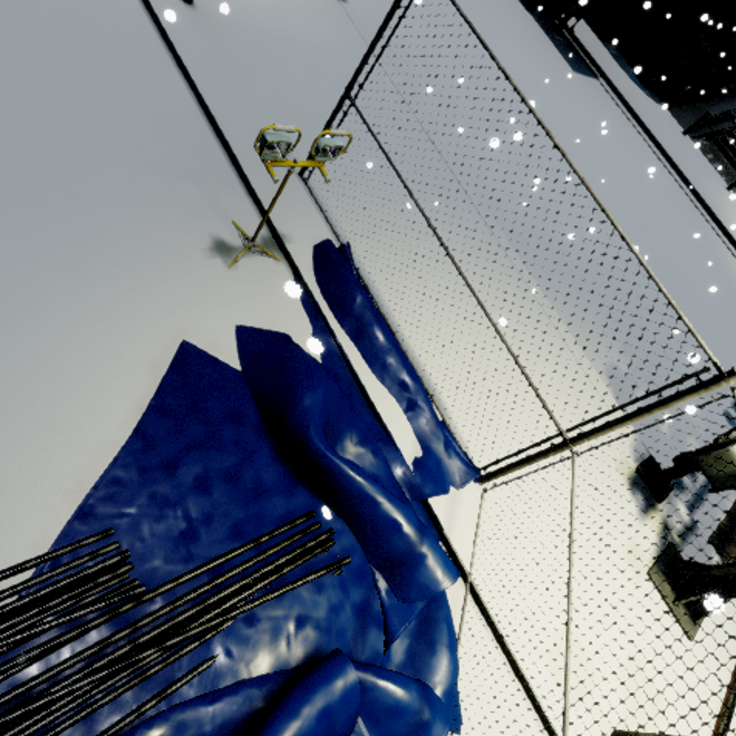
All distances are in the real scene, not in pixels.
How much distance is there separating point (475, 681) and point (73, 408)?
5037mm

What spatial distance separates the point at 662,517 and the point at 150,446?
827 centimetres

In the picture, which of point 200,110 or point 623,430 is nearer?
point 200,110

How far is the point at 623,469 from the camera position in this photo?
8.69 metres

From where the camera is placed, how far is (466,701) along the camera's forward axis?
5138mm

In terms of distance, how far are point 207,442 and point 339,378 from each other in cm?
202

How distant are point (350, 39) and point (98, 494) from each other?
10701 mm

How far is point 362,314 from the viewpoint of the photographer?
664 cm

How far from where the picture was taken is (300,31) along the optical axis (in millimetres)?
9912

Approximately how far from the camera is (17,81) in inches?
229

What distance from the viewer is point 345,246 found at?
722 centimetres

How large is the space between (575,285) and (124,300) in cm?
987

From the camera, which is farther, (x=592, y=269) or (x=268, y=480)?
(x=592, y=269)

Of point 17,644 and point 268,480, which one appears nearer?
point 17,644

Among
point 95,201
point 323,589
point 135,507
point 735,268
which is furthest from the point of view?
point 735,268

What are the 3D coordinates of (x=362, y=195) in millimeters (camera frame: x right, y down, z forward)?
(-132, -2802, 8355)

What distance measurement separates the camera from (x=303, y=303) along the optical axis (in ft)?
21.7

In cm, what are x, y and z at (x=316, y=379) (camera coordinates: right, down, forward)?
(-59, 15, 545)

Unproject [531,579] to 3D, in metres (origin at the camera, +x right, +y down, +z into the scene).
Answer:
(2.03, 2.68, 6.29)

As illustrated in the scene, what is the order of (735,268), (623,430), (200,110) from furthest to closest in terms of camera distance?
(735,268) → (623,430) → (200,110)

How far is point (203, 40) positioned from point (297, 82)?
5.51ft

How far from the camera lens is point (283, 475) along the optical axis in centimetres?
519

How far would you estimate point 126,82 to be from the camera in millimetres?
6819
